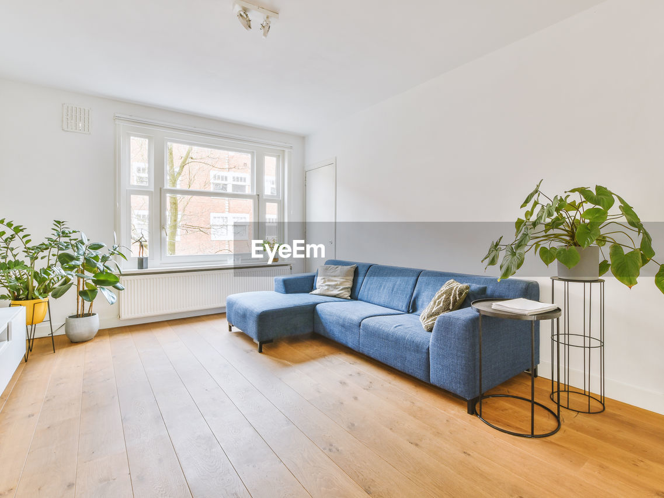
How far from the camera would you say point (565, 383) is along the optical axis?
2.41 m

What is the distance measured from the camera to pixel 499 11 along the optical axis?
229 centimetres

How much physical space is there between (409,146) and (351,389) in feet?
8.14

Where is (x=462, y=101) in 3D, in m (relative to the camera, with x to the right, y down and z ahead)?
(1.18, -1.34, 3.06)

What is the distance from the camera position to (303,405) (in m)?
2.20

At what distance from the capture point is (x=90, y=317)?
11.8 ft

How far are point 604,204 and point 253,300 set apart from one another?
3.02 metres

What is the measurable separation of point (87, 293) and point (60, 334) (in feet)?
3.78

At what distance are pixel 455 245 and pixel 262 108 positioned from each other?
2800 mm

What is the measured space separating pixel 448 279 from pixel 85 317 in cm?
361

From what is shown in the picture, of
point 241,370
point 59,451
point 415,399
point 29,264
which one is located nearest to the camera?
point 59,451

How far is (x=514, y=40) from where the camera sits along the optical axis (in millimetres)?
2629

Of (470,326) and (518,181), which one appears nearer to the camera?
(470,326)

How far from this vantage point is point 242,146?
4.89 m

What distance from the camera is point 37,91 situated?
3639mm

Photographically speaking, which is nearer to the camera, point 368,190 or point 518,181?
point 518,181

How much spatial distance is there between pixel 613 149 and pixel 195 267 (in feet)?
14.0

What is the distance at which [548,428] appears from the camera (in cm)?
188

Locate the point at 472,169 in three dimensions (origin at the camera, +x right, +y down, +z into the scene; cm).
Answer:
(125, -70, 298)

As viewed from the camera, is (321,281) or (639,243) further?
(321,281)

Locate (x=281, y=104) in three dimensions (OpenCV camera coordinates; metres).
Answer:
(-0.59, -1.70, 4.06)

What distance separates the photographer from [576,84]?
2309mm

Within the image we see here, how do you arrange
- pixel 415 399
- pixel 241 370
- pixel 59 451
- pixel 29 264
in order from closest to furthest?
pixel 59 451 < pixel 415 399 < pixel 241 370 < pixel 29 264
